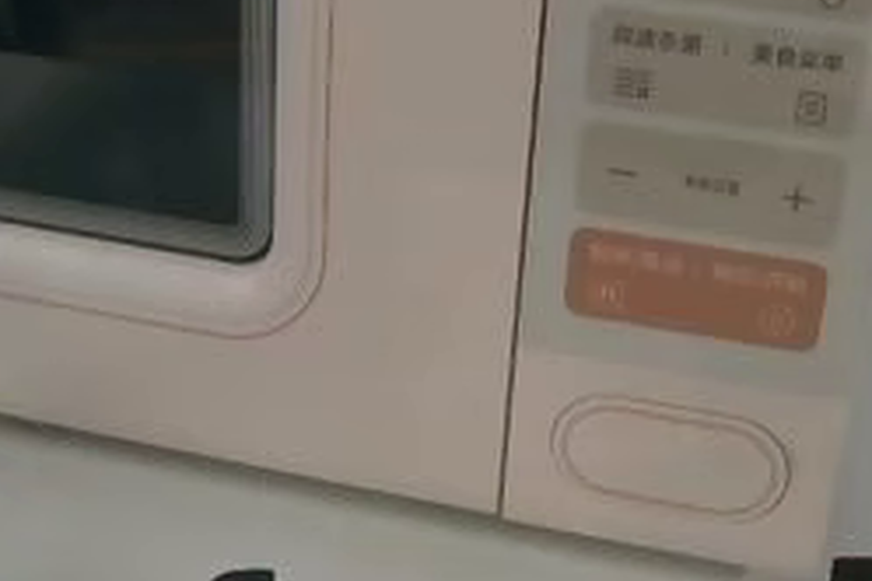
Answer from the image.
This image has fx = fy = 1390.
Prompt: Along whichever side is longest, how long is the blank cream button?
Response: 5.9 cm

